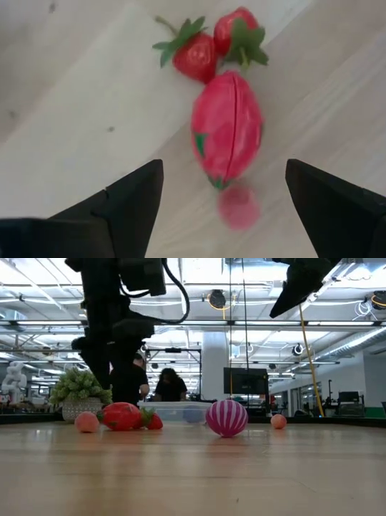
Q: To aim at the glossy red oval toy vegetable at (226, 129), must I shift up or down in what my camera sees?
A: up
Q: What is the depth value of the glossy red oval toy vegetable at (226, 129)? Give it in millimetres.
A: 134
